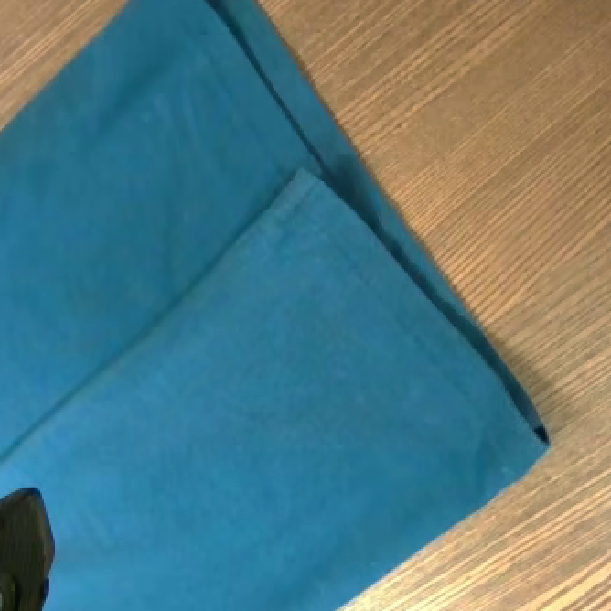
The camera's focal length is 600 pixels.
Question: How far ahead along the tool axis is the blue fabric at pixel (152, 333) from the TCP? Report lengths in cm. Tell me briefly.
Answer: Approximately 20.7 centimeters.

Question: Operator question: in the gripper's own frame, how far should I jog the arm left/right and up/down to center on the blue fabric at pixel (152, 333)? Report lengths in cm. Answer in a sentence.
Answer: Move 10.5 centimeters left and 7.4 centimeters down.

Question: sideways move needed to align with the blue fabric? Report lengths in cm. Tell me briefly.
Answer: Best guess: 10.5 centimeters left.

